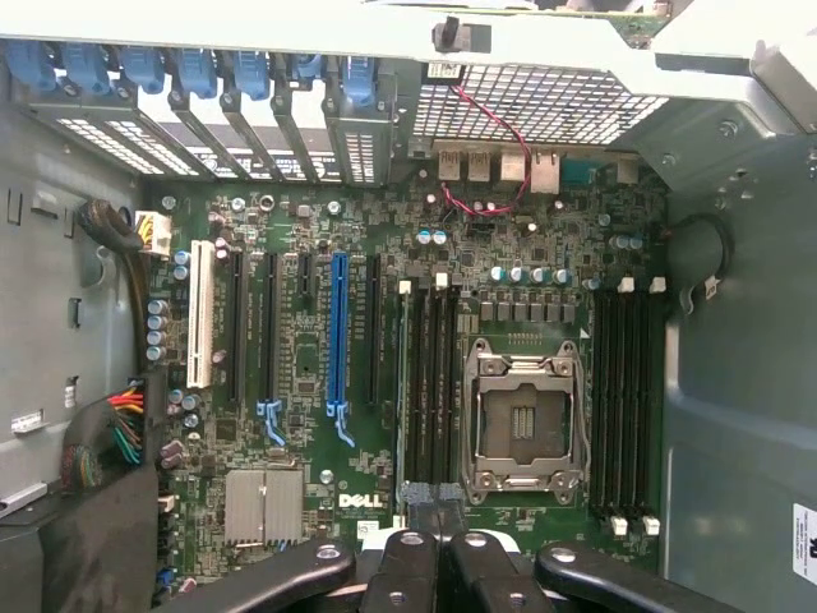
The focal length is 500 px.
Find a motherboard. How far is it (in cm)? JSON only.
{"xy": [367, 344], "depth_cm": 30.7}
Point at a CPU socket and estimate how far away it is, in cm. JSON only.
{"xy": [524, 443], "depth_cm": 31.6}
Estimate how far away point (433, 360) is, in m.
0.313
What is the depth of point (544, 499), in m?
0.319
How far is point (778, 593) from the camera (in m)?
0.229
